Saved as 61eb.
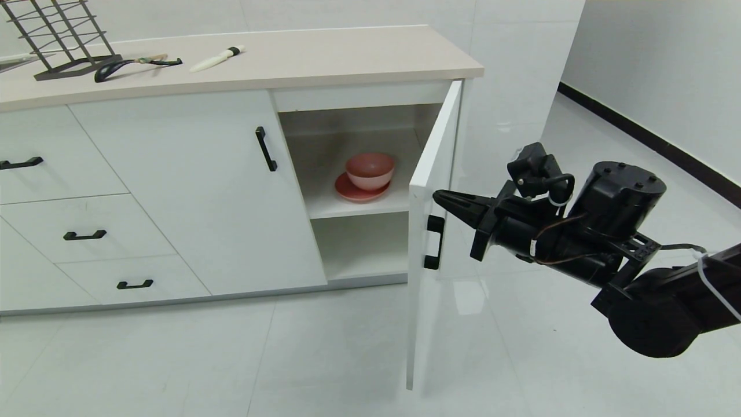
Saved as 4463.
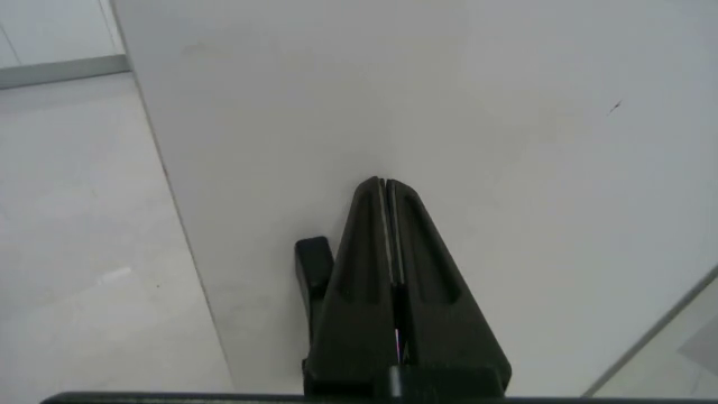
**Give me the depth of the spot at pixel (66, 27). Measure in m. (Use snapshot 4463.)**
1.366 m

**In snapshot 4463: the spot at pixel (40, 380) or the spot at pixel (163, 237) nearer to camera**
the spot at pixel (40, 380)

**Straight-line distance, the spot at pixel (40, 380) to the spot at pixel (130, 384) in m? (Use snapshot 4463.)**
0.174 m

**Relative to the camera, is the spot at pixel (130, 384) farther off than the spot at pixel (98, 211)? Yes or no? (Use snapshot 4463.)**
no

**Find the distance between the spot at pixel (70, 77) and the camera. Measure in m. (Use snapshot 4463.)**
1.463 m

